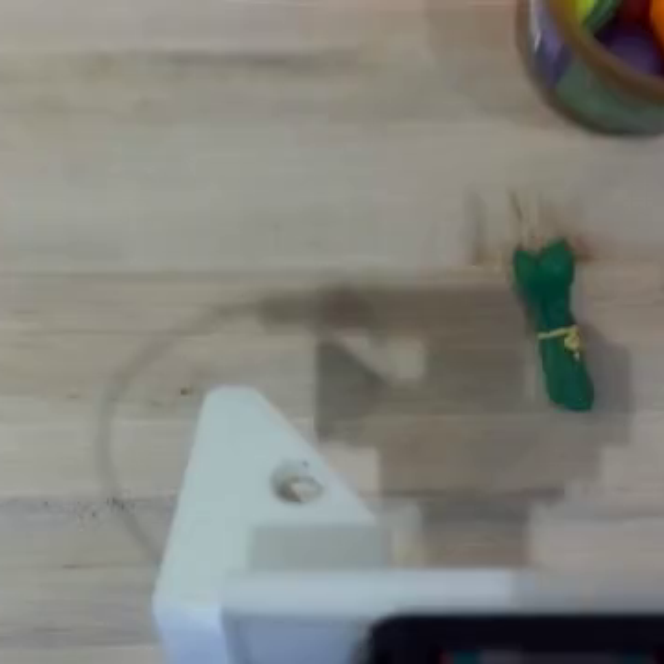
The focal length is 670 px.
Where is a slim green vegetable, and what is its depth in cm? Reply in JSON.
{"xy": [554, 323], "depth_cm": 39.8}
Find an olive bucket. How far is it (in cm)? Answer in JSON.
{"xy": [655, 54], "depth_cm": 37.5}
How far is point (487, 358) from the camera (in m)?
0.418
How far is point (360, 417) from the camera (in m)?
0.413
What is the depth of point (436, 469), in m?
0.409
